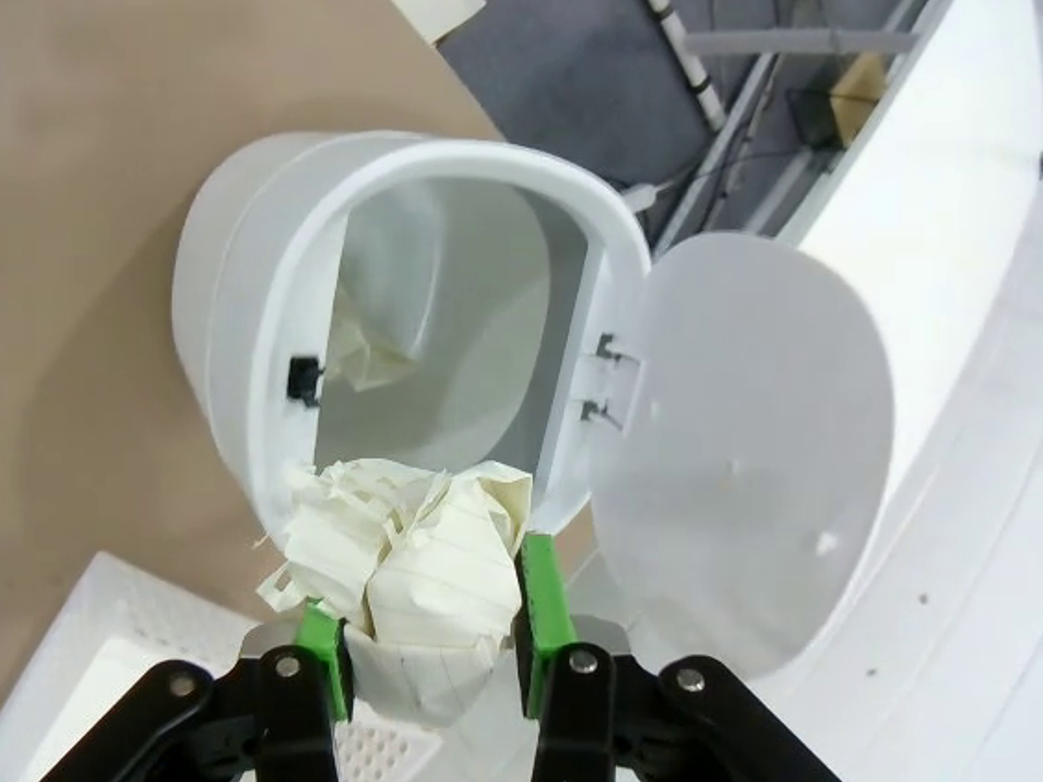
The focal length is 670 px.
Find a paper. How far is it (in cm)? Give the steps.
Location: (404, 549)
Endpoints: (287, 542), (514, 611)
Size in the image = √((514 − 287)² + (611 − 542)²) = 237 px
Physical size ≈ 4.3 cm
Depth = focal length × physical size ÷ size in the image = 670 × 4.3 ÷ 237 = 12.2 cm
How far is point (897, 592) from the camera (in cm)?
108.8
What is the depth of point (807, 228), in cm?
49.4
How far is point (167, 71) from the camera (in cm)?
22.7
